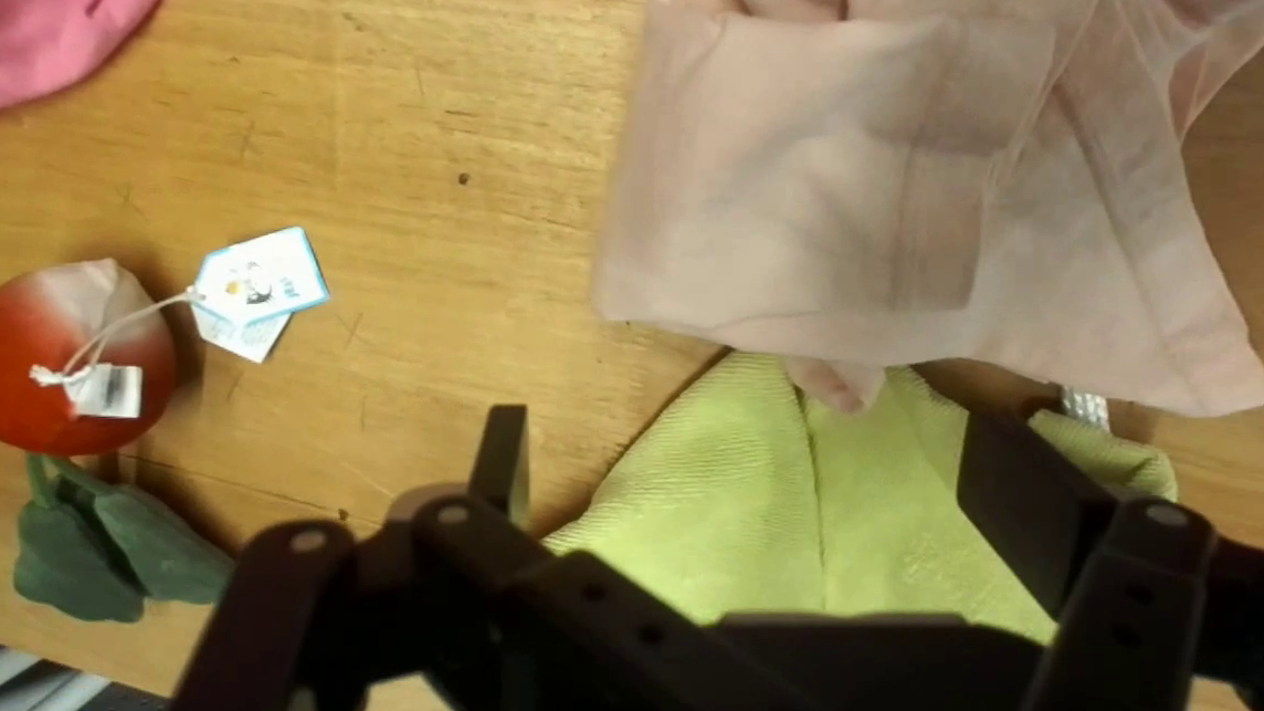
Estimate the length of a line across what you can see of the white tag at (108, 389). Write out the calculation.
Physical size ≈ 2.6 cm
Endpoints: (64, 387), (140, 392)
Apparent size = √((140 − 64)² + (392 − 387)²) = 76 px
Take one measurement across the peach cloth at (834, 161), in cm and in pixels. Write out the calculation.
Physical size ≈ 14.7 cm
Endpoints: (623, 159), (1183, 166)
Apparent size = √((1183 − 623)² + (166 − 159)²) = 560 px
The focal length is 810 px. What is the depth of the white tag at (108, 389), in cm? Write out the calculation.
Distance = focal length × physical size / apparent size = 810 × 2.6 / 76 = 27.7 cm
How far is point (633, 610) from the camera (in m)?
0.09
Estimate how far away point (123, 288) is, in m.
0.33
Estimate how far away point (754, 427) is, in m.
0.29
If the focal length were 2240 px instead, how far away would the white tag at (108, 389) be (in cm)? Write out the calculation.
Distance = focal length × physical size / apparent size = 2240 × 2.6 / 76 = 76.6 cm
